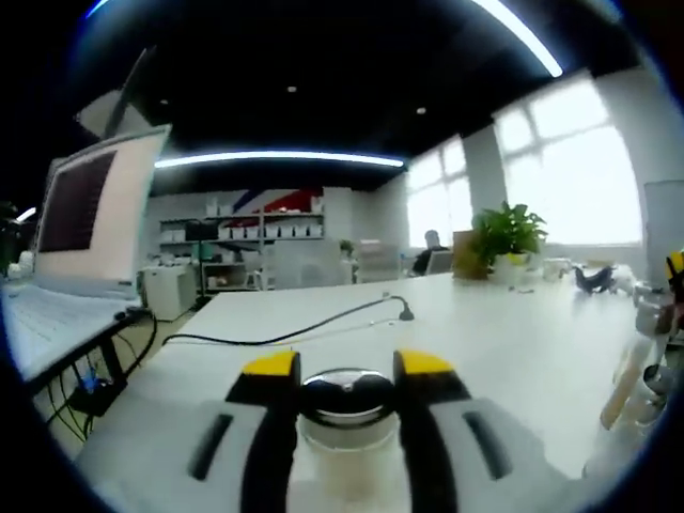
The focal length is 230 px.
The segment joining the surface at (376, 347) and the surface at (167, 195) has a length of 5.95 m.
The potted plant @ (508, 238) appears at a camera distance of 0.81 m.
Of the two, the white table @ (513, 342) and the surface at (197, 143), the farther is the surface at (197, 143).
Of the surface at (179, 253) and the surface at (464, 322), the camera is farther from the surface at (179, 253).
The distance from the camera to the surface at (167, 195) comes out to 3.98 m.
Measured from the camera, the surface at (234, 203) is 4.81 m away.
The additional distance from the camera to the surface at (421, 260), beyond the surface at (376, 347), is 2.24 m.
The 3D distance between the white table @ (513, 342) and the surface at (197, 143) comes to 4.39 m.
